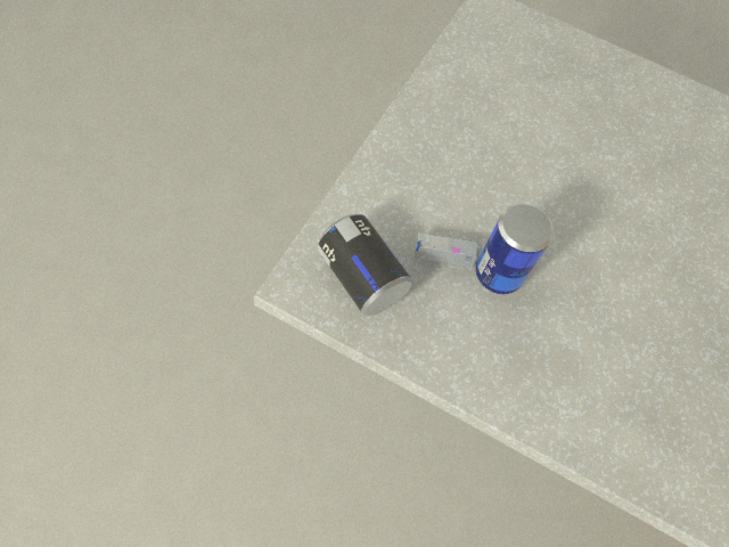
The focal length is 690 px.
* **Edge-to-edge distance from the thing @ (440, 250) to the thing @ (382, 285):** 3.9 cm
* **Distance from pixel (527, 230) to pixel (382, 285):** 18.1 cm
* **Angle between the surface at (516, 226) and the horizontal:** 0 deg
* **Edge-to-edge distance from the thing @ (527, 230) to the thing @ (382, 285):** 9.7 cm
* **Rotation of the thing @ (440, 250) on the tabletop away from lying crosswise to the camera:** 8 deg
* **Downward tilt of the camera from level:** 62 deg
